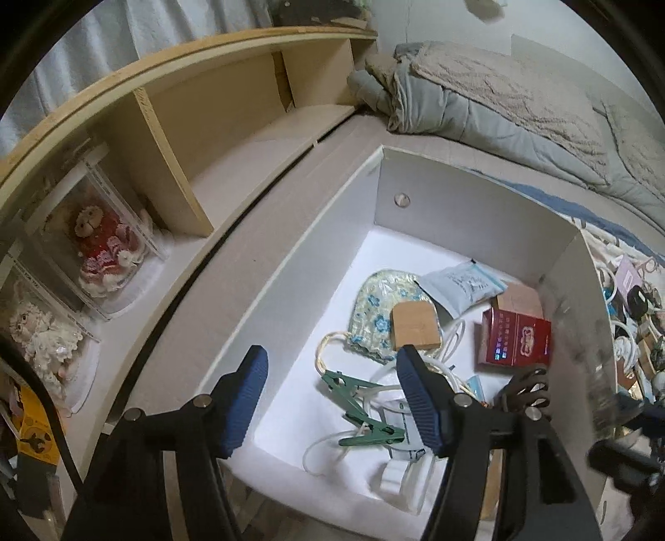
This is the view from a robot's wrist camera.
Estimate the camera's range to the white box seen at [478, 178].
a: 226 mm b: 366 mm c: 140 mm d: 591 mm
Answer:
a
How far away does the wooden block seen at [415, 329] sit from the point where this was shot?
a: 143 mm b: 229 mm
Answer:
b
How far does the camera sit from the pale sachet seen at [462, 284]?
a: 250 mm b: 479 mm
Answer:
a
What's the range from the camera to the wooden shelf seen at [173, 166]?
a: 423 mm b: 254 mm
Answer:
b
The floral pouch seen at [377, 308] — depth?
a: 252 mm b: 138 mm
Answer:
a
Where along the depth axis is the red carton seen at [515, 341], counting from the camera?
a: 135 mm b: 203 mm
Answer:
b
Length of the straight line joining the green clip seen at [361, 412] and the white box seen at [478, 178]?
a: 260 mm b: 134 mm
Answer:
a
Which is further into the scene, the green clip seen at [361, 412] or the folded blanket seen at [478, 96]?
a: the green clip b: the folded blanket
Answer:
b
